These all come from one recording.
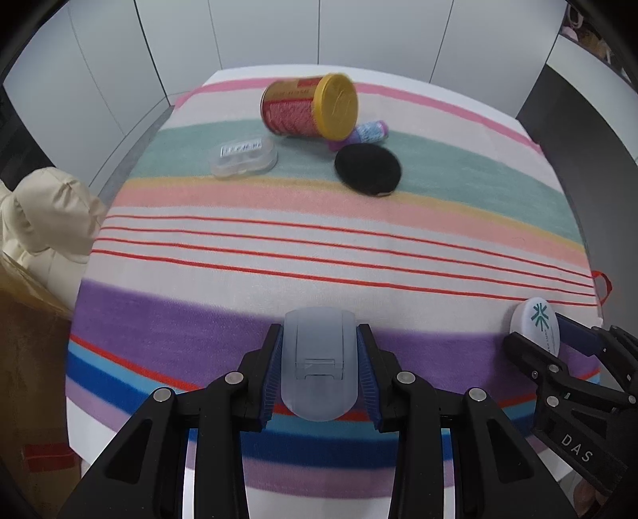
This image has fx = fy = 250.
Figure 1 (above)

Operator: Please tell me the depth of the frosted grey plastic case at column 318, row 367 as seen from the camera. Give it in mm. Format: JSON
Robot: {"value_mm": 109}
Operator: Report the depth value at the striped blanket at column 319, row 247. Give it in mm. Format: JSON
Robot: {"value_mm": 159}
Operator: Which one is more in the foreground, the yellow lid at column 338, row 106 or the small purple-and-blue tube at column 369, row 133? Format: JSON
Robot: {"value": "yellow lid"}
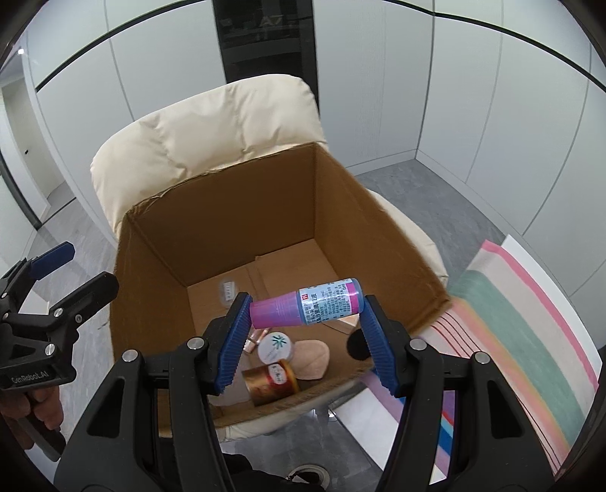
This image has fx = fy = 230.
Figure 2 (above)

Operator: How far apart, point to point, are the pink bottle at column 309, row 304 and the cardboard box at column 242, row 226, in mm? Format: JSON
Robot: {"value_mm": 290}
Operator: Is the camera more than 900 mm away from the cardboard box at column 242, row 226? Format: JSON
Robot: {"value": false}
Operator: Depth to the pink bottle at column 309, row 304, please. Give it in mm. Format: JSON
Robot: {"value_mm": 106}
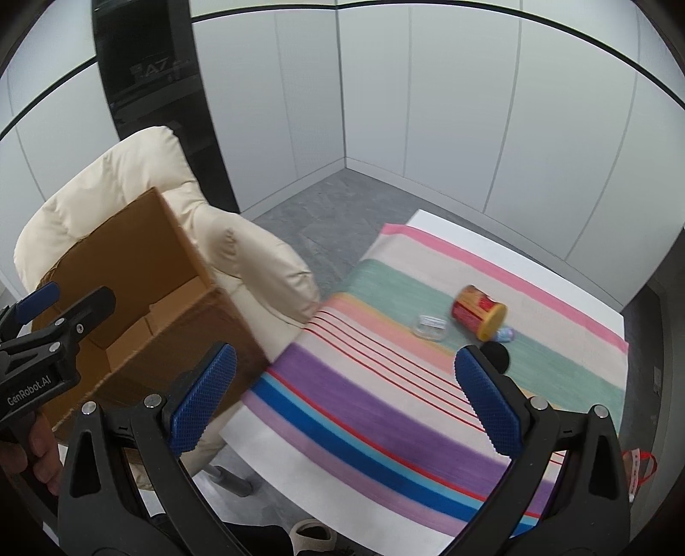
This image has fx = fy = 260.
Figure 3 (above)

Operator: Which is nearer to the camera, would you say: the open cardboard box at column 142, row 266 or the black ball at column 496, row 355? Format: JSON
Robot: {"value": "black ball"}
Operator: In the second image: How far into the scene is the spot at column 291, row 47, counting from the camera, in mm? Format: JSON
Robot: {"value_mm": 666}
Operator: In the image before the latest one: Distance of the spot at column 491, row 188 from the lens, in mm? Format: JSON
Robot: {"value_mm": 941}
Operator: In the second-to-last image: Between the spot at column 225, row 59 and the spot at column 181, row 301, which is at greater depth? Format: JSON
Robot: {"value": "spot at column 225, row 59"}
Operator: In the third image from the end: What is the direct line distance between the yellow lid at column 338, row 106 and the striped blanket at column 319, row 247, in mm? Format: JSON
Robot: {"value_mm": 108}
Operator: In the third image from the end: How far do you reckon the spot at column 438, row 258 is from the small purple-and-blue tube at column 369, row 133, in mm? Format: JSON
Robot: {"value_mm": 119}
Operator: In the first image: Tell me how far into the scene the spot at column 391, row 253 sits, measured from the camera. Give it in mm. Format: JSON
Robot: {"value_mm": 158}
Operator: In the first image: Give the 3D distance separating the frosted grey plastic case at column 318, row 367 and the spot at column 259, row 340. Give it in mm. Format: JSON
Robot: {"value_mm": 44}
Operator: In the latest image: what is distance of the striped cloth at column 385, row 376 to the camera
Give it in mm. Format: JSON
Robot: {"value_mm": 313}
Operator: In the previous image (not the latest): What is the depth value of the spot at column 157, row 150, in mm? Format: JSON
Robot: {"value_mm": 375}
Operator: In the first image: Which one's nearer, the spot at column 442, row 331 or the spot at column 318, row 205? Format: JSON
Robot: {"value": "spot at column 442, row 331"}
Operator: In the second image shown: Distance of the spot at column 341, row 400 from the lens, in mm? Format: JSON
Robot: {"value_mm": 270}
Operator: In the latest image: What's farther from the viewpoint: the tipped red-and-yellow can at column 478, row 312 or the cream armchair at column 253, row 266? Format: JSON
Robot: {"value": "cream armchair"}
